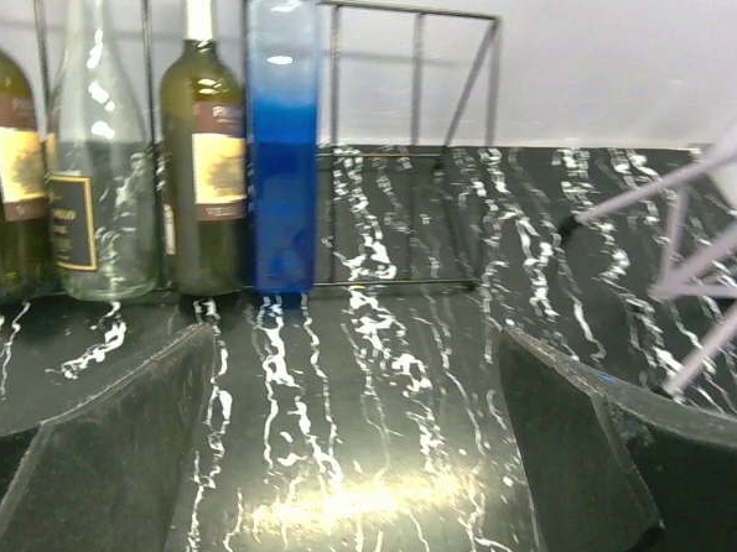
What is the direct line distance between pixel [652, 241] and pixel [234, 442]? (in mm) Number only. -> 595
Camera distance of pixel [652, 241]? (in mm) Number only. -> 666
How far would I have to move to get from pixel [347, 488] to pixel [385, 496] in a straight line? (in mm) Number only. -> 35
what is distance of pixel [385, 496] to the camera
(in mm) Number only. -> 423
Which lies at the greater depth: pixel [213, 415] or pixel [183, 342]? -> pixel [213, 415]
Give an estimate of the distance between pixel [213, 415] and pixel [133, 292]. (in mm) Number only. -> 135
